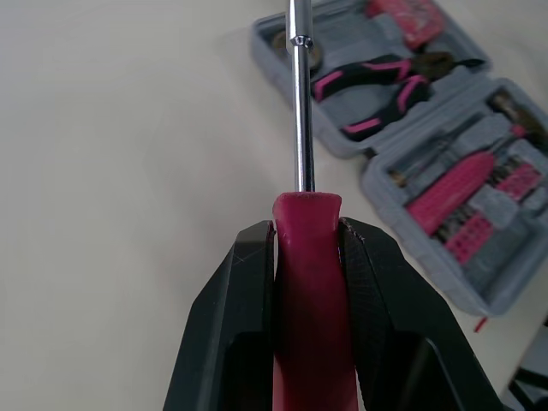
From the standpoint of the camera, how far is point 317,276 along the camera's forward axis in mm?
80

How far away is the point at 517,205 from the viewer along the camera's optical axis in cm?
23.8

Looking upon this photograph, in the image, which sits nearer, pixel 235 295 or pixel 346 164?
pixel 235 295

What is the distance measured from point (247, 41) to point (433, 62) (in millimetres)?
158

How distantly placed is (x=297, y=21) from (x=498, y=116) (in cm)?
24.3

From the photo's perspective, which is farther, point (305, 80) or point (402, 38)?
point (402, 38)

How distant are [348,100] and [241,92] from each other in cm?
7.7

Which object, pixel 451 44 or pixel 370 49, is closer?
pixel 370 49

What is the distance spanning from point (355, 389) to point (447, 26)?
340 millimetres

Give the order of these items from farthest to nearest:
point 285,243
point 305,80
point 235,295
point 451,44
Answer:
point 451,44 → point 305,80 → point 285,243 → point 235,295

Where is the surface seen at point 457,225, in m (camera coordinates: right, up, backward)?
(0.120, -0.015, -0.218)

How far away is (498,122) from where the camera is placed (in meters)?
0.273

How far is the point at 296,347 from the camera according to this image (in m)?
0.076

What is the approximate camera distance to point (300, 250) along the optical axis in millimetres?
83

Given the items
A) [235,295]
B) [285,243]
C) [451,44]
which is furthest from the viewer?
[451,44]

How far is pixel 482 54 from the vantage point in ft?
0.990

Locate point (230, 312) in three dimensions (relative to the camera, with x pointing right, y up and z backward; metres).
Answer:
(-0.008, -0.020, -0.061)

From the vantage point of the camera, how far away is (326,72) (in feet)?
0.810

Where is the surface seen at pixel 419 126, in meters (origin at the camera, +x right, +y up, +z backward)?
(0.105, 0.054, -0.241)

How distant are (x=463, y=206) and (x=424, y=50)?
0.152m

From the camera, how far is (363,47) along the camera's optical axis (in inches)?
10.62

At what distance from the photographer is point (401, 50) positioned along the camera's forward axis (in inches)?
11.04

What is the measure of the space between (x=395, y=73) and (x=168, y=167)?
189 mm
